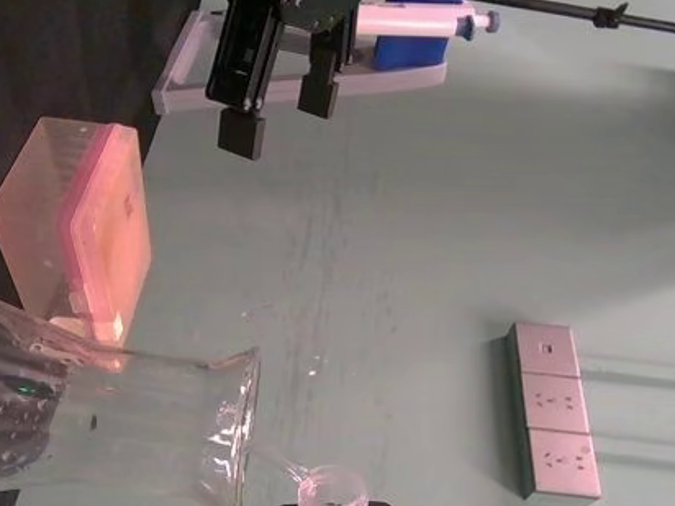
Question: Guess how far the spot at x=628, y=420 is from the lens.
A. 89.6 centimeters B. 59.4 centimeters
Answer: A

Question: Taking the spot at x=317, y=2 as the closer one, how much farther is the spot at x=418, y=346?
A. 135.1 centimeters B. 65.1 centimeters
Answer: B

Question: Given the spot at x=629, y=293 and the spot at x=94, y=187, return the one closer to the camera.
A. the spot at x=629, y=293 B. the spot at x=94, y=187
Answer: B

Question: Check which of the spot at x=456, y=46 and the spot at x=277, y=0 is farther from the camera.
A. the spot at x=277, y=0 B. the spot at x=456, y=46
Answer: B

